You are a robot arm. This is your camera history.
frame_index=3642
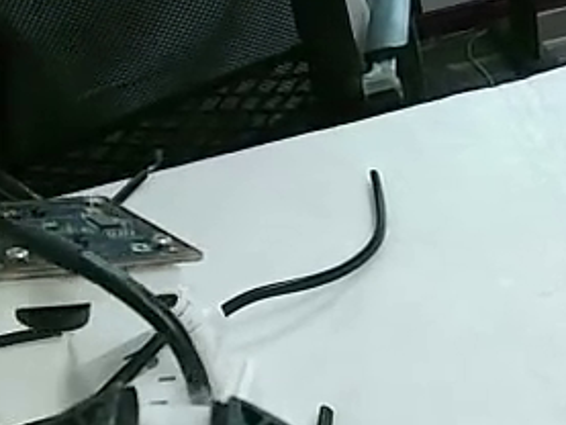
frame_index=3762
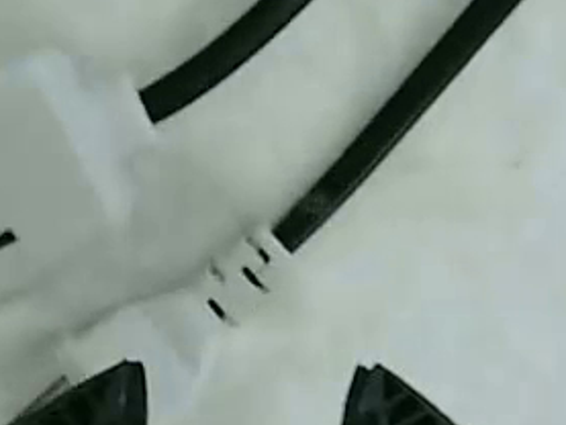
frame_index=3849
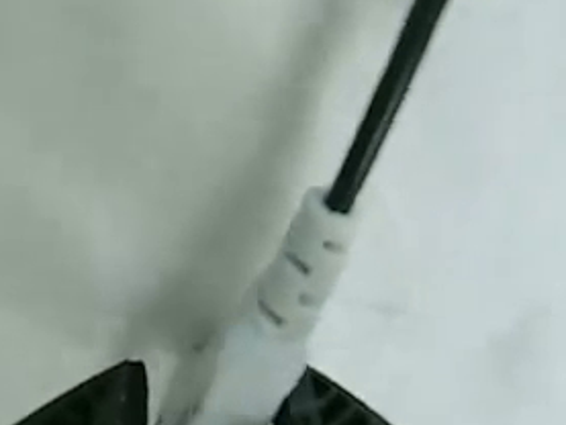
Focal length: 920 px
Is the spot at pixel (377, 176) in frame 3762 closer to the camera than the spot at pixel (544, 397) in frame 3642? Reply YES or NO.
YES
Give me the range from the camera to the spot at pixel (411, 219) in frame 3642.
37.7 cm
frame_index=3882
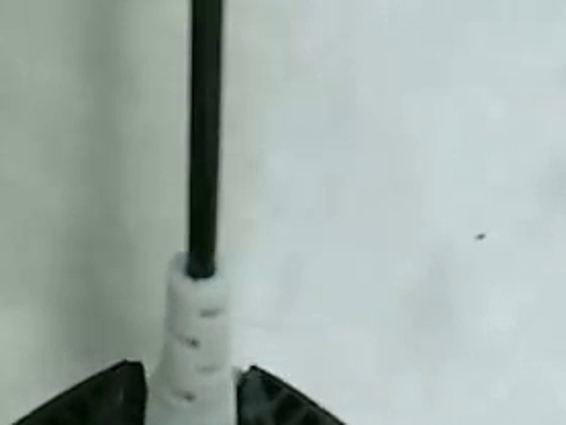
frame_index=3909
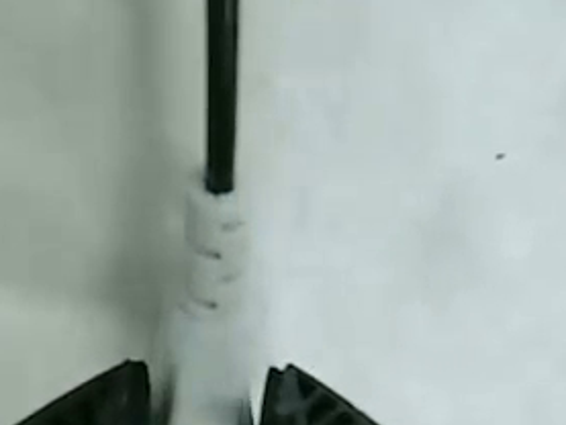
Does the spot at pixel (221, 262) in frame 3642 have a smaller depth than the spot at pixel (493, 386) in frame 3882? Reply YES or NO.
NO
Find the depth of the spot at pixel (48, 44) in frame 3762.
13.8 cm
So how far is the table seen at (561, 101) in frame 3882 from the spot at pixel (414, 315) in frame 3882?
3.5 cm
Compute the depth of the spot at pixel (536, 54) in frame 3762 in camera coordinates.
14.0 cm
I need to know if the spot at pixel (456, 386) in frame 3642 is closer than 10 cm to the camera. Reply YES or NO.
NO
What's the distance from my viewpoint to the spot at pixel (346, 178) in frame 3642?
41.5 cm
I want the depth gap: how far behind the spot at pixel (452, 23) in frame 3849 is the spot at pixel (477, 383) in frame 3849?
2.7 cm
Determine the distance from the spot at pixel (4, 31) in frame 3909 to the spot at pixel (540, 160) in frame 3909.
6.7 cm
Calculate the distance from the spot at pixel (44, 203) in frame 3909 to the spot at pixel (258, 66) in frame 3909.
3.4 cm
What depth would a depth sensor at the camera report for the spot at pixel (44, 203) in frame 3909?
12.0 cm
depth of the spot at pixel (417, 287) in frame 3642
34.0 cm
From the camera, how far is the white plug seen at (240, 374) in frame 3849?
11.7 cm
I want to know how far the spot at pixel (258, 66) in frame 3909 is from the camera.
11.0 cm
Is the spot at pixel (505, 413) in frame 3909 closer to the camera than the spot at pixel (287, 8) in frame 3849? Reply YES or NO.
NO
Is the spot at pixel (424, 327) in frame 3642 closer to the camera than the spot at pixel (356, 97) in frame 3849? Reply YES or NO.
NO
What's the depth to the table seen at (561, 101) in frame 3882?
11.5 cm
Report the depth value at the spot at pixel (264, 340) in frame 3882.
13.2 cm
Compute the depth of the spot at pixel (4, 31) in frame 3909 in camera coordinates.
10.6 cm
